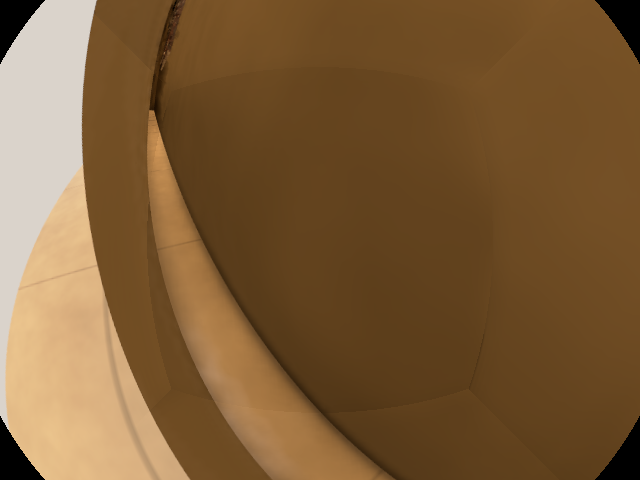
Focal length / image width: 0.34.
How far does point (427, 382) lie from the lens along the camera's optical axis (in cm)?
12.1

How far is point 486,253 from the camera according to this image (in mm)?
86

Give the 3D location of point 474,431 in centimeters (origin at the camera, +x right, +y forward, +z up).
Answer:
(11.7, 9.1, -14.5)

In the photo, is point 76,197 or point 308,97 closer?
point 308,97

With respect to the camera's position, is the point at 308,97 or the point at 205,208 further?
the point at 205,208

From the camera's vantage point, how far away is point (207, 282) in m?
0.40

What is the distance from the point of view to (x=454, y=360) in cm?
10.5

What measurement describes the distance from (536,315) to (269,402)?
1.051 feet

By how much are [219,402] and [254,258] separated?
0.21 meters

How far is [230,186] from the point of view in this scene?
0.947 feet

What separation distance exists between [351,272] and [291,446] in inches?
10.28

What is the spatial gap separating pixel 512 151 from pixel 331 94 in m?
0.12

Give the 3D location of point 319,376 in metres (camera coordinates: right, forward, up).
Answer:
(-0.001, 0.225, -0.161)

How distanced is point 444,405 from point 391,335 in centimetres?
7.4

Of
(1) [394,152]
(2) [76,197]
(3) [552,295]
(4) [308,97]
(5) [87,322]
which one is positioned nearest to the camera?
(3) [552,295]

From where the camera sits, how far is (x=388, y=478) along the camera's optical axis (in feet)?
0.55

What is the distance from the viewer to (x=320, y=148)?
0.15 m

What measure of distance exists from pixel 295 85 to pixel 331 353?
0.816 feet

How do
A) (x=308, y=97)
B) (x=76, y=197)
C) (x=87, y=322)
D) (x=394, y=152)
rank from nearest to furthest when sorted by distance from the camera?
(x=394, y=152) → (x=308, y=97) → (x=87, y=322) → (x=76, y=197)

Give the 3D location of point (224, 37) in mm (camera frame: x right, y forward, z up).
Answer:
(-169, 245, 359)

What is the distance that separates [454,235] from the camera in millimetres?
98

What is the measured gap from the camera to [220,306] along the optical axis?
364 millimetres

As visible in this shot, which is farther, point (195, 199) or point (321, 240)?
point (195, 199)
